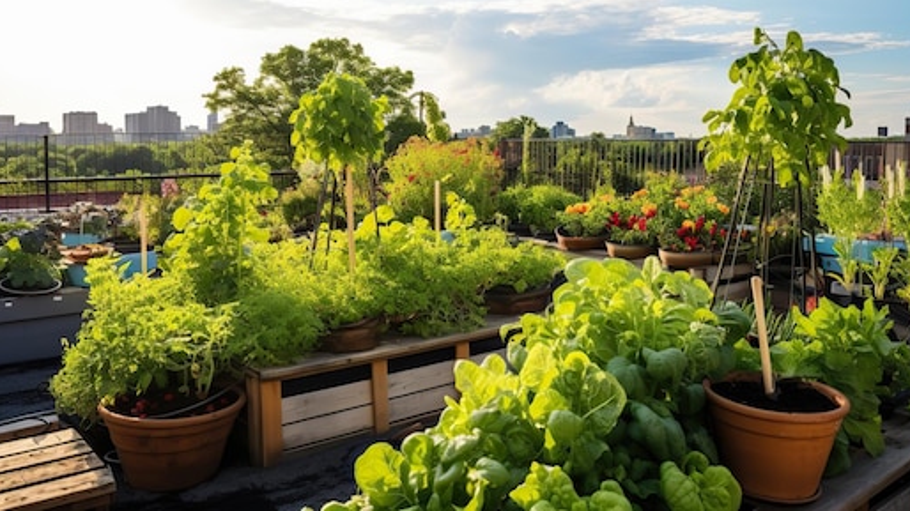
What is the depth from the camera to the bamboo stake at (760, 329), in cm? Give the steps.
Edge pixels: (756, 275), (770, 397)
Physical size parallel to the image plane ≈ 31.2 cm
Size in the image = sqrt((770 - 756)^2 + (397 - 275)^2) = 123 px
Focal length ≈ 820 px
Distance from the camera = focal length * physical size / size in the image = 820 * 31.2 / 123 = 208.0 cm
